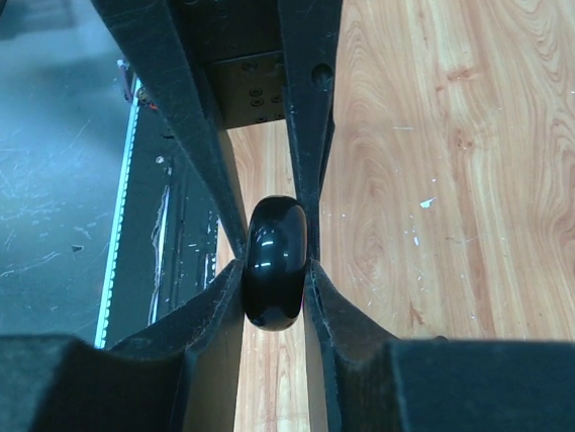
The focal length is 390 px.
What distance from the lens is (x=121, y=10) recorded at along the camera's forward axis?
115 millimetres

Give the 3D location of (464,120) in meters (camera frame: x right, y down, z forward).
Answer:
(0.197, -0.106, 0.433)

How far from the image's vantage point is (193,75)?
13.4 cm

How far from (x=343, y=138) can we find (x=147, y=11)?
353 mm

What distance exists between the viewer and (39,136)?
52.8 cm

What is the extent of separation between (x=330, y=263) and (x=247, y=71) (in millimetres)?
272

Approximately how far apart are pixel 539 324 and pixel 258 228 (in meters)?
0.34

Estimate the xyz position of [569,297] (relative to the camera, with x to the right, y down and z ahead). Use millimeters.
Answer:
(260, 75, 355)

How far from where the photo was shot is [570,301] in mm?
354

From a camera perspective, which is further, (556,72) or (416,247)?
(556,72)

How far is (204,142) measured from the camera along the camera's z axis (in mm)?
147

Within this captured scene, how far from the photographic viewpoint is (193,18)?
0.14 meters

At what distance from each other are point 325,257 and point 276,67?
0.27 metres

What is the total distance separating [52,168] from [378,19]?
461mm

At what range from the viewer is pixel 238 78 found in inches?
6.60

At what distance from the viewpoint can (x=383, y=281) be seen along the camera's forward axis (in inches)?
15.34

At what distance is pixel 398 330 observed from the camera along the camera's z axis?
372 mm

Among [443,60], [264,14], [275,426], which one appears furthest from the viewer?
[443,60]

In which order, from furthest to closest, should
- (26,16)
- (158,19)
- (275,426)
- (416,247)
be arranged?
(26,16)
(416,247)
(275,426)
(158,19)

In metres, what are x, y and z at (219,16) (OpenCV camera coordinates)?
(-0.024, -0.070, 0.137)

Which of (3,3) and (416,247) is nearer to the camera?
(416,247)

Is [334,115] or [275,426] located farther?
[334,115]

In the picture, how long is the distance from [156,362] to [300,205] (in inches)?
3.91
